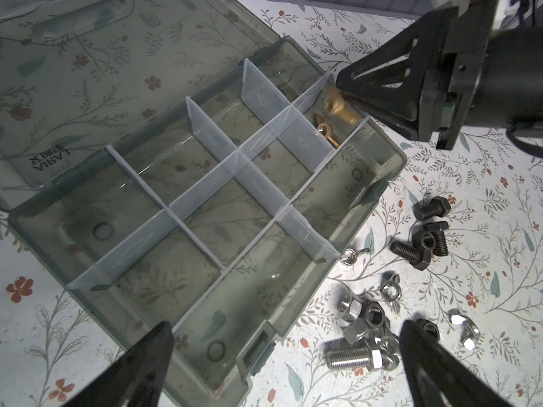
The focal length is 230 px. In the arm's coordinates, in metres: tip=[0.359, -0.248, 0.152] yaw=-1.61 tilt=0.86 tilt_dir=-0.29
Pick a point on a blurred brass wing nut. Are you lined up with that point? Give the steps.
Blurred brass wing nut: pixel (336, 106)
Spot straight below the gripper: (246, 311)
Error right in the image: about 0.073 m
Error up in the image: about 0.182 m
Image right, in the arm's axes = (cos(yaw), sin(yaw)) = (cos(-1.61), sin(-1.61)) = (-0.039, -0.999)
Image up, in the arm's axes = (-sin(yaw), cos(yaw)) = (0.999, -0.039)
Move = error right * image right + error up * image up = 0.073 * (-0.039, -0.999) + 0.182 * (0.999, -0.039) = (0.179, -0.080) m
New position = tip + move = (0.359, -0.248) + (0.179, -0.080) = (0.538, -0.328) m
Length of the move = sqrt(0.179^2 + (-0.080)^2) = 0.196 m
Lined up (within 0.02 m)? 0.196 >= 0.02, so no
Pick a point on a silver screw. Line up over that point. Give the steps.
Silver screw: pixel (351, 353)
Spot straight below the gripper: (246, 311)
Error right in the image: about 0.099 m
Error up in the image: about -0.036 m
Image right, in the arm's axes = (cos(yaw), sin(yaw)) = (cos(-1.61), sin(-1.61)) = (-0.039, -0.999)
Image up, in the arm's axes = (-sin(yaw), cos(yaw)) = (0.999, -0.039)
Move = error right * image right + error up * image up = 0.099 * (-0.039, -0.999) + (-0.036) * (0.999, -0.039) = (-0.040, -0.097) m
New position = tip + move = (0.359, -0.248) + (-0.040, -0.097) = (0.319, -0.345) m
Length of the move = sqrt((-0.040)^2 + (-0.097)^2) = 0.105 m
Lined up already (within 0.02 m)? 0.105 >= 0.02, so no
